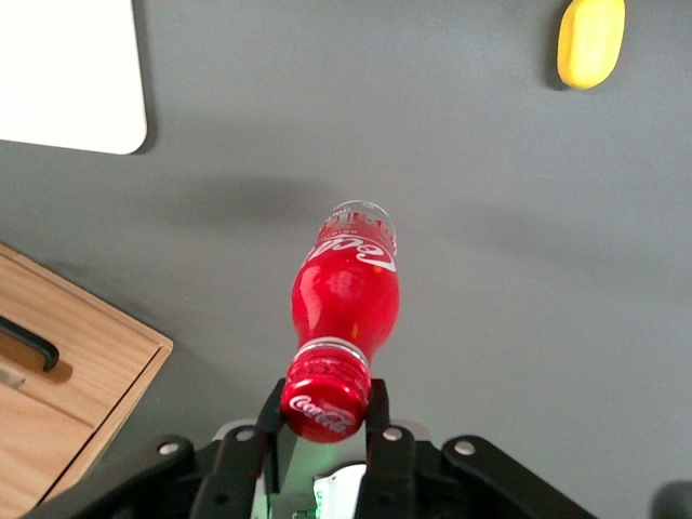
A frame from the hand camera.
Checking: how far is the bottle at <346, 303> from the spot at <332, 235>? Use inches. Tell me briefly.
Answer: Close to 2.2 inches.
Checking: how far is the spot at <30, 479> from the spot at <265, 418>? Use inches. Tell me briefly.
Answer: Close to 16.2 inches.
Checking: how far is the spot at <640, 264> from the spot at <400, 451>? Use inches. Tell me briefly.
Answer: Close to 21.0 inches.
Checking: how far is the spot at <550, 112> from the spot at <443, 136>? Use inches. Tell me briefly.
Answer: Close to 4.4 inches.
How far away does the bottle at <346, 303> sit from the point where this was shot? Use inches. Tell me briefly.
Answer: I'd say 6.0 inches.
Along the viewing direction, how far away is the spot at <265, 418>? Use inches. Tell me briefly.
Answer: Its depth is about 4.8 inches.
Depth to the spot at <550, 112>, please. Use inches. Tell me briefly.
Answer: It's about 17.0 inches away.
